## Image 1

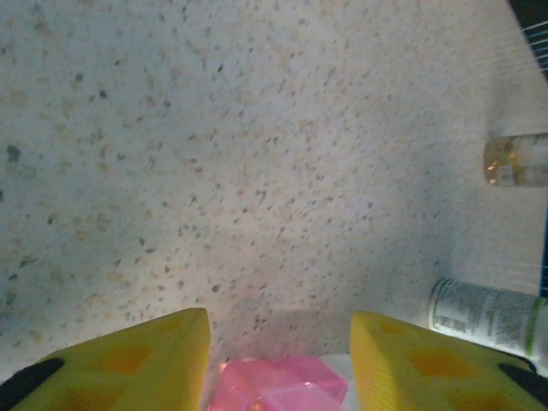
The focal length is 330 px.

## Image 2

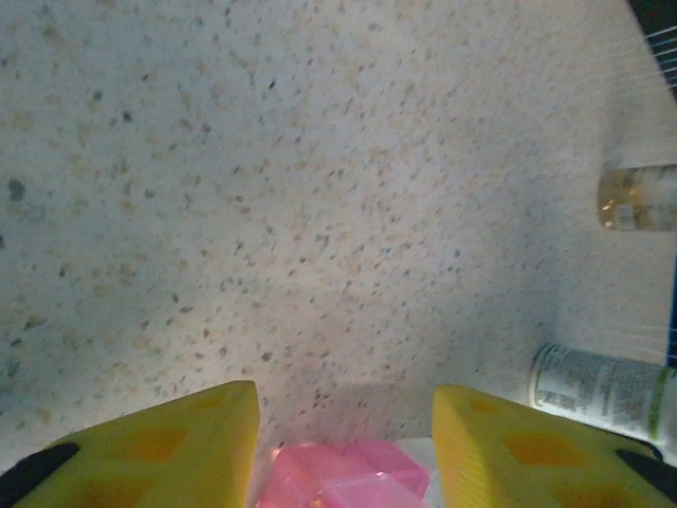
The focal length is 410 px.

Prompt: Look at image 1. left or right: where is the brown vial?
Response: Right.

